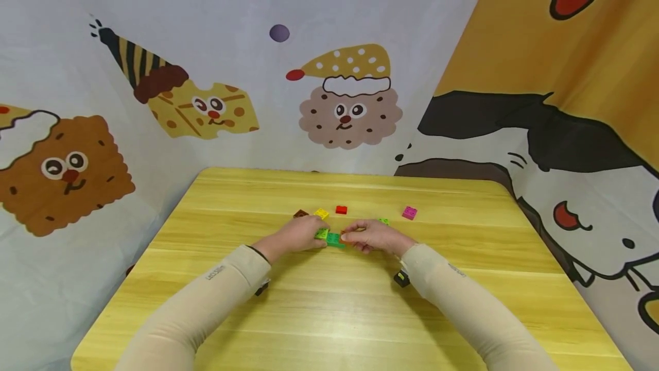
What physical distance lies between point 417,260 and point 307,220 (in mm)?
245

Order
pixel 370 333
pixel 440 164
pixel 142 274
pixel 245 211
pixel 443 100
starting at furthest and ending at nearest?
pixel 440 164, pixel 245 211, pixel 443 100, pixel 142 274, pixel 370 333

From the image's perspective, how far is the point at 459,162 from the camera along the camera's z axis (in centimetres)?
78.6

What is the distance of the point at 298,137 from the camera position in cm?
68.3

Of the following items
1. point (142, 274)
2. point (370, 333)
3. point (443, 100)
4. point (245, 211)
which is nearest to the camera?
point (370, 333)

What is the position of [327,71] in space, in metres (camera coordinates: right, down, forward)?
(0.001, -0.272, 0.521)

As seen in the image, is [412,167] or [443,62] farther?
[412,167]

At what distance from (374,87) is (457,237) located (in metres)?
0.480

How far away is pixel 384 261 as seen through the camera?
0.577 metres

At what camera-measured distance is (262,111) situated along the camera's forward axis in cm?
61.4

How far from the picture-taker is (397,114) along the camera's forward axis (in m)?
0.617

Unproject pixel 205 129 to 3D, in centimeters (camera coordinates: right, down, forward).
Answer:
(-34.2, -17.4, 67.6)

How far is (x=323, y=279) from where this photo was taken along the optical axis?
0.551 metres

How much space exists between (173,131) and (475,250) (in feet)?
2.854

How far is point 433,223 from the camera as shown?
684 millimetres

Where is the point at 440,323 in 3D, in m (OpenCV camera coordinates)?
(0.226, 0.306, 0.485)

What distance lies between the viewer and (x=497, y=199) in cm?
77.0

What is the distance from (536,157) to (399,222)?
408mm

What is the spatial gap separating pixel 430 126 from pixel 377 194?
0.264 metres

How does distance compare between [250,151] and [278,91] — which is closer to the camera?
[278,91]

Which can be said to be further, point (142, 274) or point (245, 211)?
point (245, 211)

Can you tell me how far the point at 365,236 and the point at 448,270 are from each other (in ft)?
0.559

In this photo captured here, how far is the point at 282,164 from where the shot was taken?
0.795 meters
